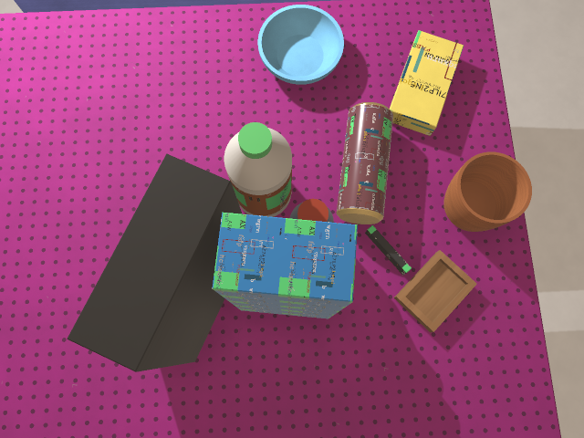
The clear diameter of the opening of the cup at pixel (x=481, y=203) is 7.2cm.
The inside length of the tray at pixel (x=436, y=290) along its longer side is 6.0cm.
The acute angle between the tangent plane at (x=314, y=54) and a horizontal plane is 0°.
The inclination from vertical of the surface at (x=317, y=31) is 47°.
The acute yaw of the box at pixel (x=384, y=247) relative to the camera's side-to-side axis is 50°.
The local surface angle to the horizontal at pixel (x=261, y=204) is 90°.
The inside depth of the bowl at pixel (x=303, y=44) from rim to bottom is 3.0cm.
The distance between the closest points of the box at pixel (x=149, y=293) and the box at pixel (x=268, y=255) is 0.5cm.
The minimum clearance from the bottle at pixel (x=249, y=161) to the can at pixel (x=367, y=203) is 5.4cm.
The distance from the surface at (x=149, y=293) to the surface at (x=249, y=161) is 16.6cm.
